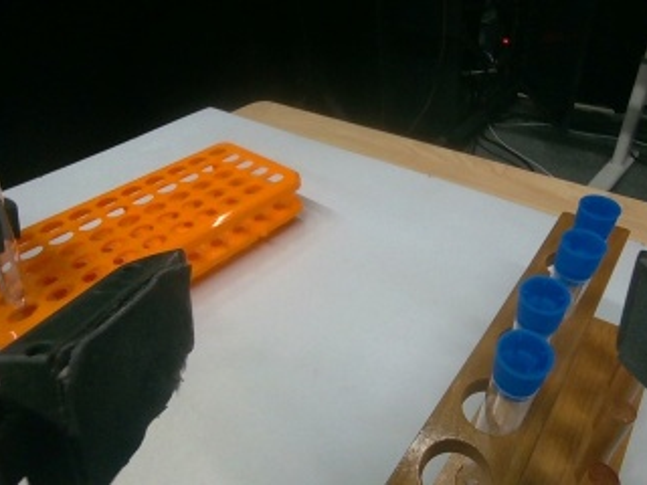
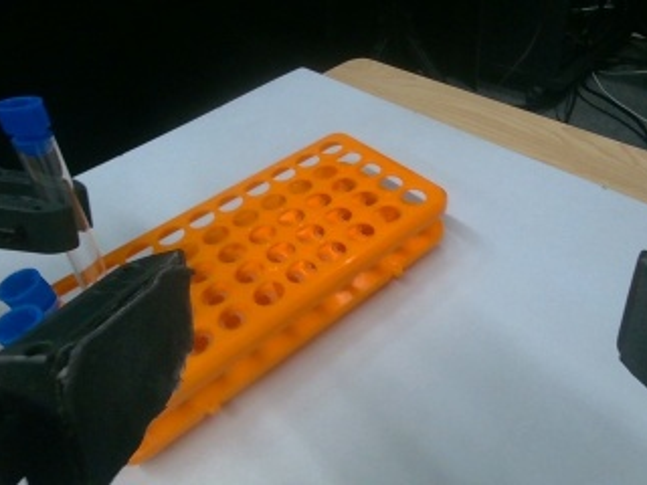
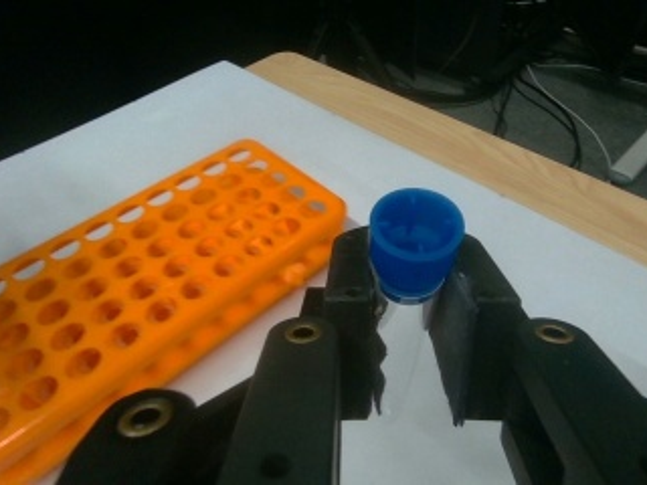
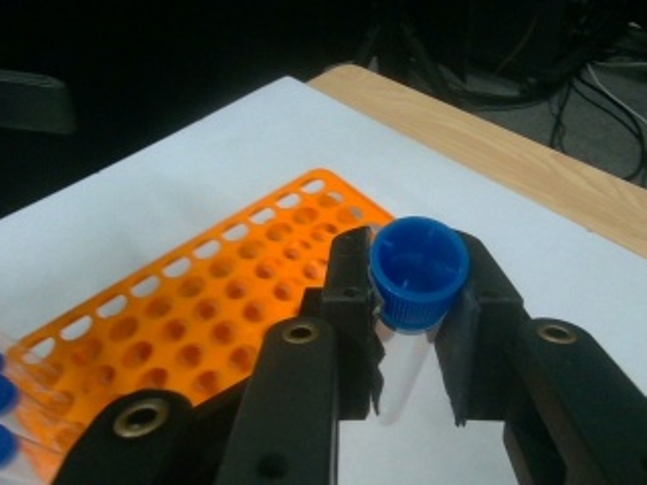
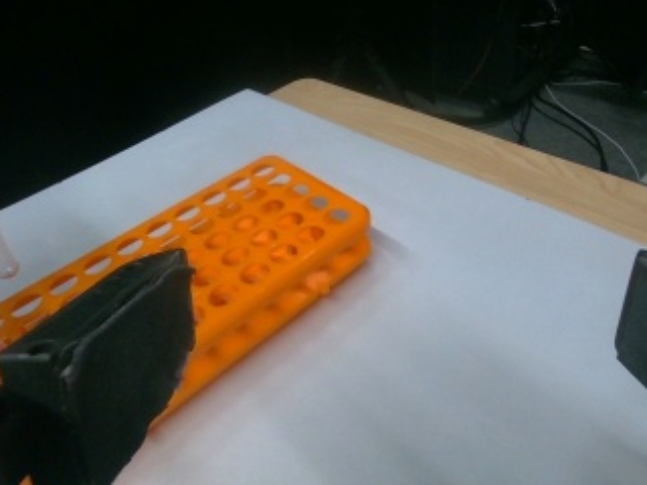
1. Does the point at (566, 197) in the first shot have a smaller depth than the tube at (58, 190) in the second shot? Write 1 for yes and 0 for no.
0
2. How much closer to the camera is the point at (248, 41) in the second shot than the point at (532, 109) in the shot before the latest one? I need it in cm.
30.8 cm
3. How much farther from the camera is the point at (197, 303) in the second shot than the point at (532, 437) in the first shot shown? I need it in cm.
10.8 cm
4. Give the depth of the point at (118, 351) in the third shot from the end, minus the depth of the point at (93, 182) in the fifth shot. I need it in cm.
-23.7 cm
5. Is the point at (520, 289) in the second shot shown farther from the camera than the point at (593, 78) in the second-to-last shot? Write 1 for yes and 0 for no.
0
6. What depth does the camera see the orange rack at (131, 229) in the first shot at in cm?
Approx. 35.1 cm
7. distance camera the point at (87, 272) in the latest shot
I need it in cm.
Approx. 32.7 cm
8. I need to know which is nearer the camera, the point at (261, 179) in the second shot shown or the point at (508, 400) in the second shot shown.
The point at (508, 400) in the second shot shown
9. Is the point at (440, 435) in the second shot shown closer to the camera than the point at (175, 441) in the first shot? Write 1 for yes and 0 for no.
1
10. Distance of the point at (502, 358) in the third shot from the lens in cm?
Approx. 7.4 cm
